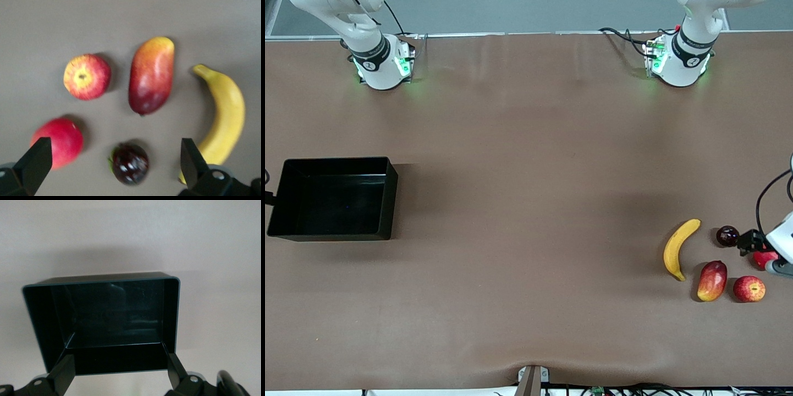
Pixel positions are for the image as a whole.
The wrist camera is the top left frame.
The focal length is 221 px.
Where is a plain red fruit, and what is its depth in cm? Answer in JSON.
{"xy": [60, 142], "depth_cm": 32.7}
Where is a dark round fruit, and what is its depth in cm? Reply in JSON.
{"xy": [129, 163], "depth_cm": 32.8}
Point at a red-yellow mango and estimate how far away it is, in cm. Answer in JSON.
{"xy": [151, 75], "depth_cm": 31.3}
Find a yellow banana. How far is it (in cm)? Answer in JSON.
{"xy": [225, 120], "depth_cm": 32.6}
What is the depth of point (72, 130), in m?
0.344
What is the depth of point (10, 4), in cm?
38.7
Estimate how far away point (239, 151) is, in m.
0.360
